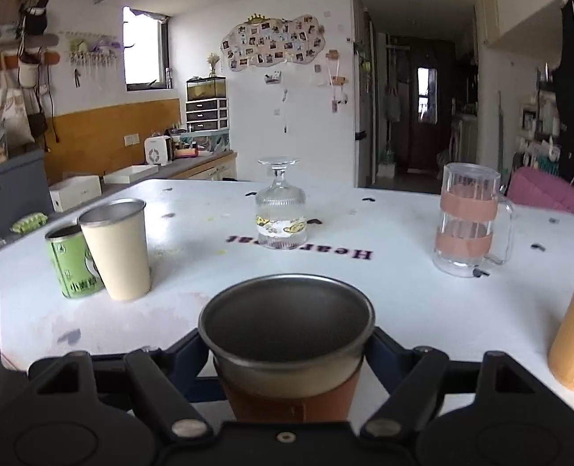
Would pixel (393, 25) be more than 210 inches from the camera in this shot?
nope
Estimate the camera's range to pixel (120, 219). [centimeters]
I'd estimate 30.4 centimeters.
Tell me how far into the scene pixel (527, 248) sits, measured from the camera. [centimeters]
Maybe 42.3 centimeters.
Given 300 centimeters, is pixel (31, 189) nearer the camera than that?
yep
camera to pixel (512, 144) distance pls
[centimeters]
The depth is 190.8 centimeters.
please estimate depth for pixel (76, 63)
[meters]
I'd say 1.730 meters.
